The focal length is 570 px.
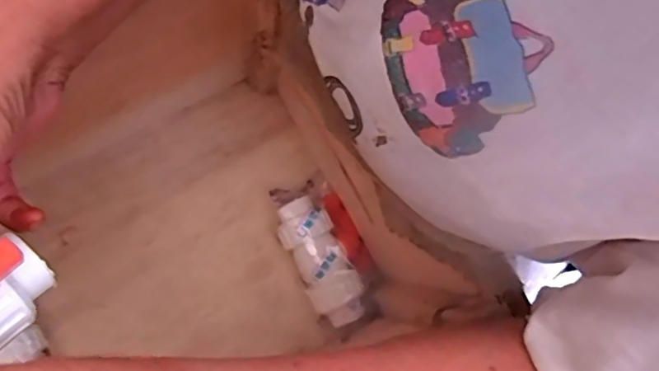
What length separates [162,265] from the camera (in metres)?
0.541

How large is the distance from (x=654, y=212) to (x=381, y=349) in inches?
5.79

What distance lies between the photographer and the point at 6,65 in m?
0.244

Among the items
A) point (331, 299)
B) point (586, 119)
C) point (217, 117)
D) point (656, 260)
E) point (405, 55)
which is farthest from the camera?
point (217, 117)

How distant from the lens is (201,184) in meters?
0.555

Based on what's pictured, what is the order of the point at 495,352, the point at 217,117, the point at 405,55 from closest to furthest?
the point at 405,55, the point at 495,352, the point at 217,117

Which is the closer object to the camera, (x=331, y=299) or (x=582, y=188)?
(x=582, y=188)

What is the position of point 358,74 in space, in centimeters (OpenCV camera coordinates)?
(1.3, -4.9, 25.4)

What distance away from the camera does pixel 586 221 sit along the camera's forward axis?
7.81 inches

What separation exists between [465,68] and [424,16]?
0.084 ft

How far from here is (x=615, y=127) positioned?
0.169 m

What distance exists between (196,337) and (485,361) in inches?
13.16

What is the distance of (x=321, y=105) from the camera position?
0.392m

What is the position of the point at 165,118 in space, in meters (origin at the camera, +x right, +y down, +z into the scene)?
(-0.160, -0.066, 0.558)

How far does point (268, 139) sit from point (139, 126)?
0.125 metres

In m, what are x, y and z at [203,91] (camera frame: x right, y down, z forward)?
(-0.125, -0.093, 0.564)

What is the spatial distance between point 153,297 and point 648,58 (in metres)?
0.483

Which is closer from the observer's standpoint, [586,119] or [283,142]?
[586,119]

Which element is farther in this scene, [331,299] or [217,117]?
[217,117]

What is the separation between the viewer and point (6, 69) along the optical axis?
0.244m

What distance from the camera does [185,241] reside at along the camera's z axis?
1.789 ft

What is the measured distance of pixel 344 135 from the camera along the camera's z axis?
15.11 inches

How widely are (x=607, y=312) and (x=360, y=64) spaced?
143mm
